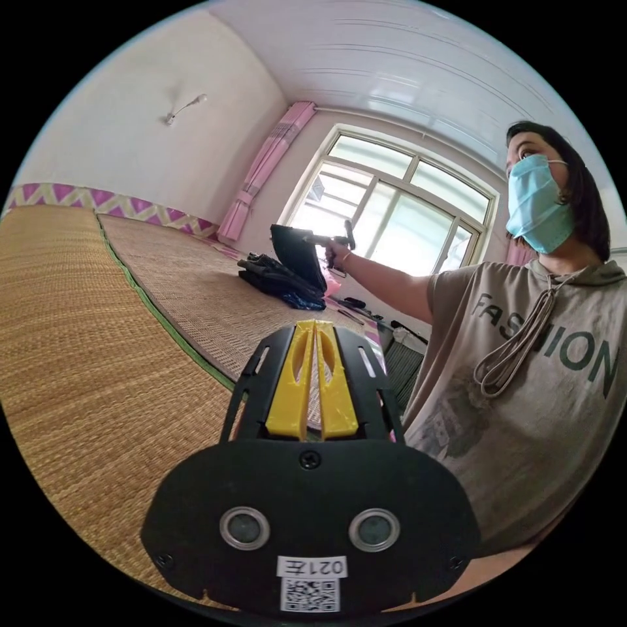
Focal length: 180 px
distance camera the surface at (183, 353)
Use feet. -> 0.8 feet
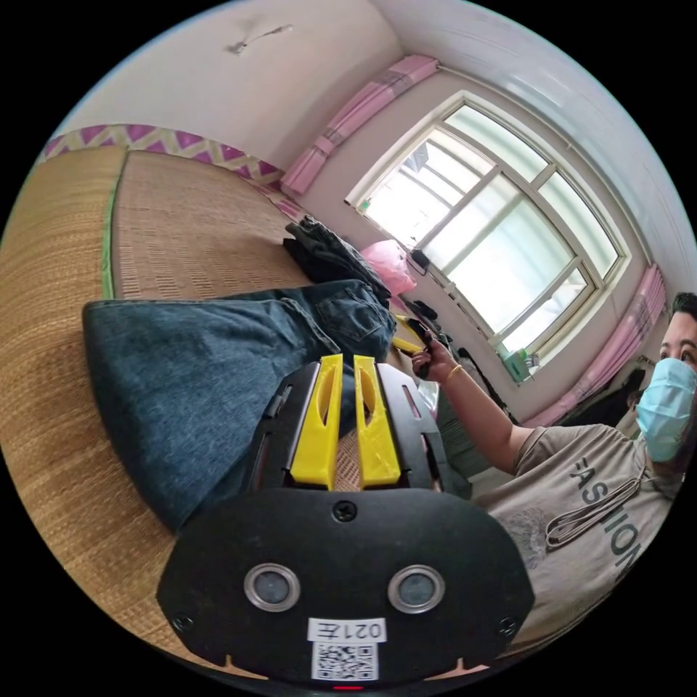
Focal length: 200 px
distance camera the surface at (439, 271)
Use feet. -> 4.8 feet
